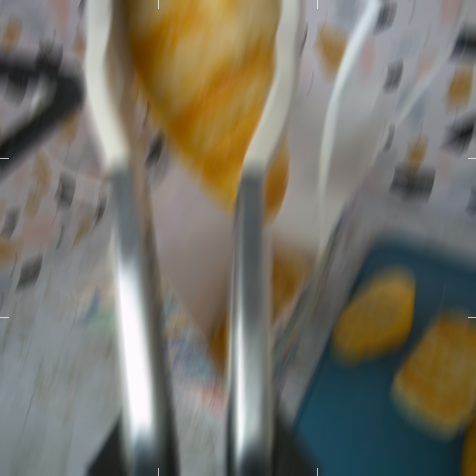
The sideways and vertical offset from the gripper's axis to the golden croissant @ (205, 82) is 0.3cm to the right and 9.0cm up.
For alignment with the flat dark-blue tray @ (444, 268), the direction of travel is right.
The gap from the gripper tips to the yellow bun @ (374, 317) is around 29.3cm.
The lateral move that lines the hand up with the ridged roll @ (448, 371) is 24.3cm to the right.
